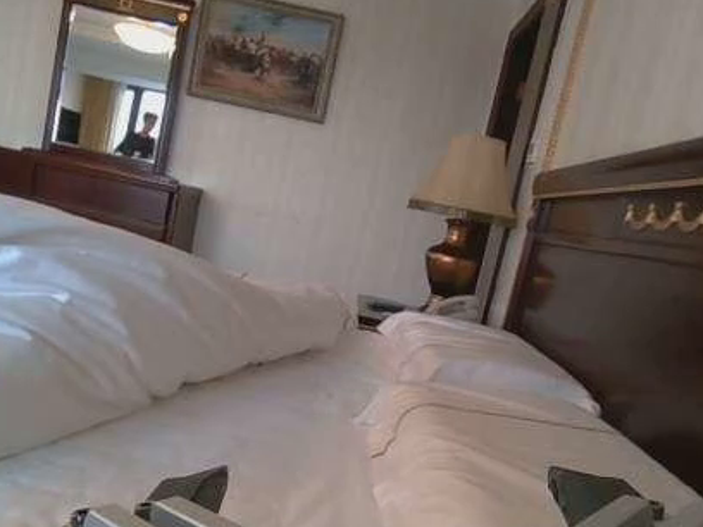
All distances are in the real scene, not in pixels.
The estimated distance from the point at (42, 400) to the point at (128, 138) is 3.43 metres.
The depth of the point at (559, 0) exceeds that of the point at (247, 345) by 1.58 metres.
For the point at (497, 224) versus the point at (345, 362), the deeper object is the point at (497, 224).
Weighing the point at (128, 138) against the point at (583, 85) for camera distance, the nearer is the point at (583, 85).
